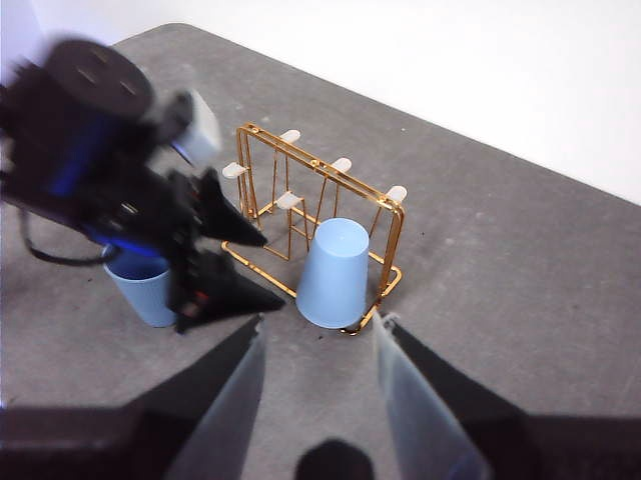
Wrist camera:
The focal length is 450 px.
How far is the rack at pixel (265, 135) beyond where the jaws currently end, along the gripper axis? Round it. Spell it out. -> seventeen inches
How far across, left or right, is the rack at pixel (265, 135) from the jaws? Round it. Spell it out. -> left three inches
